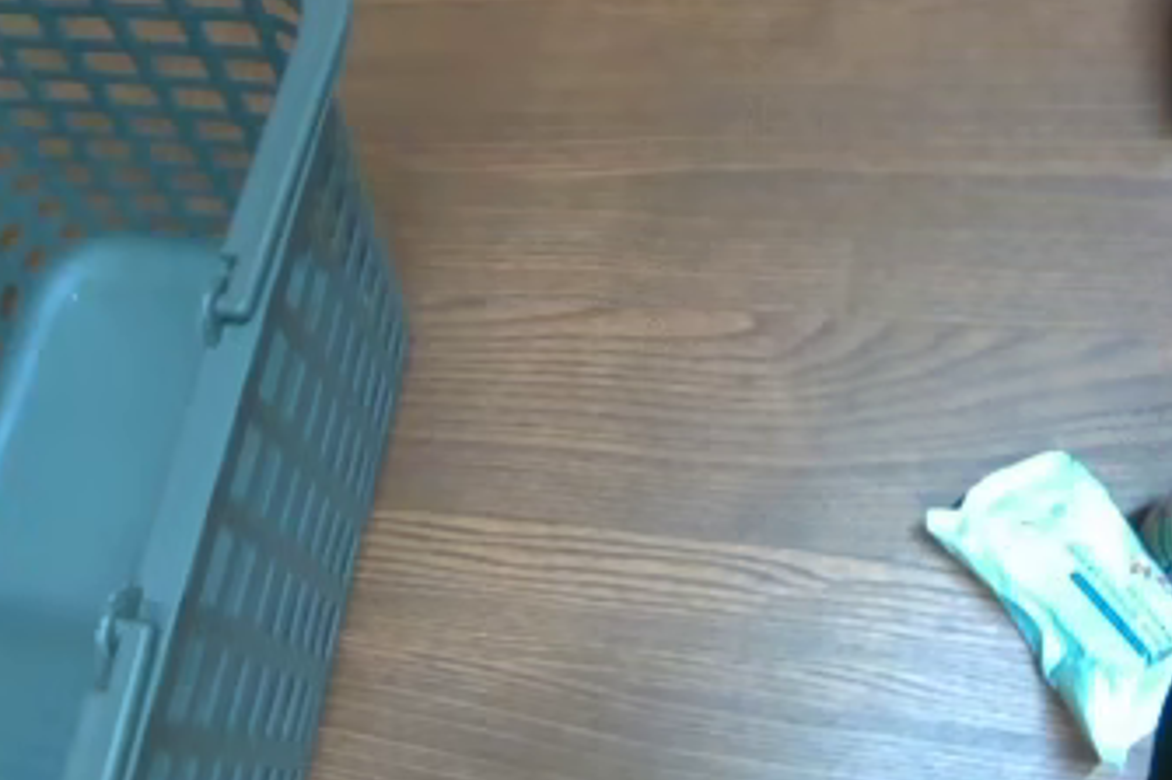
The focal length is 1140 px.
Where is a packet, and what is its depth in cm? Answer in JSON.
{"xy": [1040, 536], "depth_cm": 51.4}
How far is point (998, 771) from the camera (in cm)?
49.1
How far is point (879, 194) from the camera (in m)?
0.615
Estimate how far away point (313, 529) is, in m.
0.478
